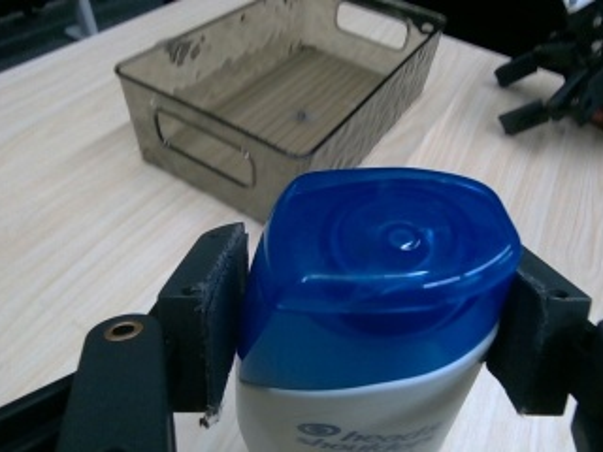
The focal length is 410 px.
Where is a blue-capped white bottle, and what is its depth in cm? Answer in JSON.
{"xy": [391, 249], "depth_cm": 7.4}
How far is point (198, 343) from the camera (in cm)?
7.0
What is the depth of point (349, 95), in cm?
42.1
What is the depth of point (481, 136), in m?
0.403
